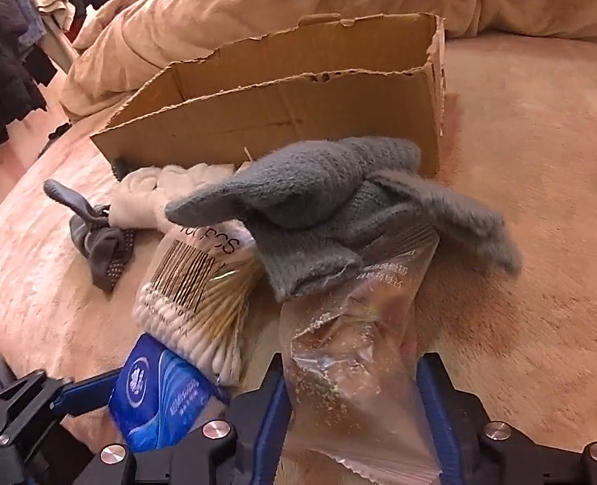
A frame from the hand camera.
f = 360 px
The 3D distance between the point at (204, 459) and the point at (159, 299) comes to 10.6 cm.
The point at (204, 459) has a depth from the camera of 6.7 cm.
From the viewpoint of this photo, the point at (433, 65) is 15.0 cm away.
The estimated depth of the point at (543, 225) from the camera is 14.0 cm.
